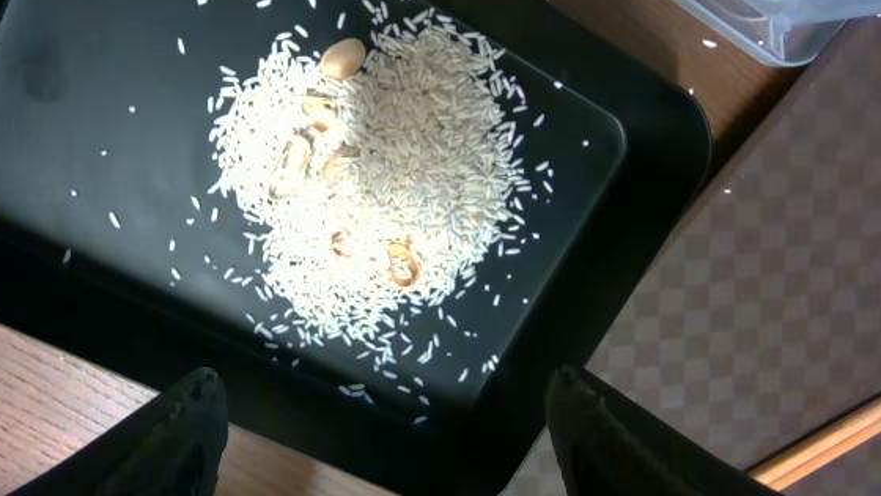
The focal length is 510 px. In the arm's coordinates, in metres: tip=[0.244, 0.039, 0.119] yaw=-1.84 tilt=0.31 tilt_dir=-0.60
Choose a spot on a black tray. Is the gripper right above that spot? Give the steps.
Black tray: pixel (147, 328)
Going straight down, the gripper lands at: (351, 243)
Gap right in the picture ~ -0.085 m
Gap up in the picture ~ -0.035 m
Picture right, in the arm's axes = (cos(yaw), sin(yaw)) = (cos(-1.84), sin(-1.84)) = (-0.266, -0.964)
Picture up, in the arm's axes = (-sin(yaw), cos(yaw)) = (0.964, -0.266)
Move = gap right * picture right + gap up * picture up = -0.085 * (-0.266, -0.964) + (-0.035) * (0.964, -0.266) = (-0.011, 0.091) m
Target = tip + move = (0.244, 0.039) + (-0.011, 0.091) = (0.233, 0.130) m
Distance to move = sqrt((-0.011)**2 + 0.091**2) = 0.092 m
Lined up (within 0.02 m)? 0.092 >= 0.02, so no
